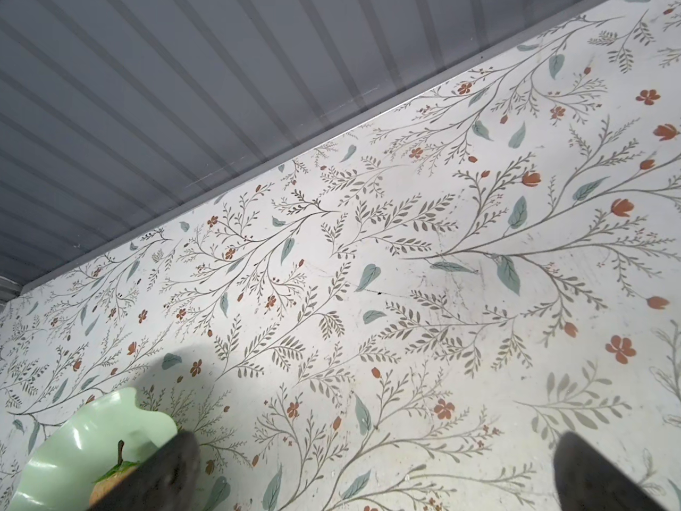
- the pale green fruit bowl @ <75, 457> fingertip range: 16.4 inches
